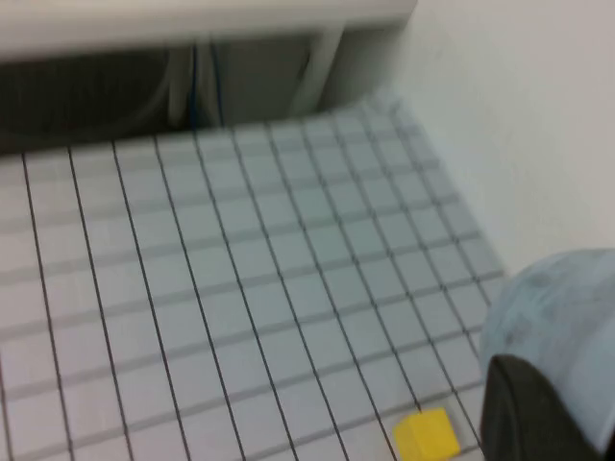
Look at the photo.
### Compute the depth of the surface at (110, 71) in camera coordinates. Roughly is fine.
about 117 centimetres

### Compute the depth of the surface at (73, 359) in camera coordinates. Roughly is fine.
about 44 centimetres

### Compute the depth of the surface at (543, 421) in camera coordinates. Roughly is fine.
about 9 centimetres

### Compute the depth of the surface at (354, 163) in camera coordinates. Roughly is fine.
about 60 centimetres

